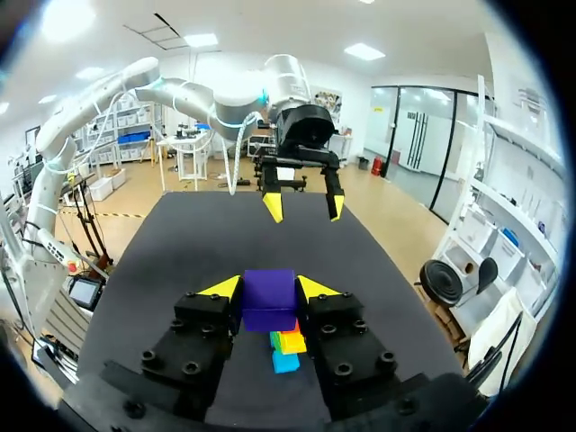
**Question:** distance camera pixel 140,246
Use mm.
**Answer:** The depth is 380 mm.

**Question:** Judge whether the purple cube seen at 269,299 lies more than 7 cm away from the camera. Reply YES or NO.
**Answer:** YES

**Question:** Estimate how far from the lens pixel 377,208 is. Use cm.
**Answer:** Somewhere near 251.9 cm.

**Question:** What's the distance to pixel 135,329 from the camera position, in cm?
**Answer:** That's 20.2 cm.

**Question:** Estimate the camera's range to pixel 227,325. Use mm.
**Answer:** 67 mm, roughly.

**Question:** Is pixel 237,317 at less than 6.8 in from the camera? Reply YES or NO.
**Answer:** YES

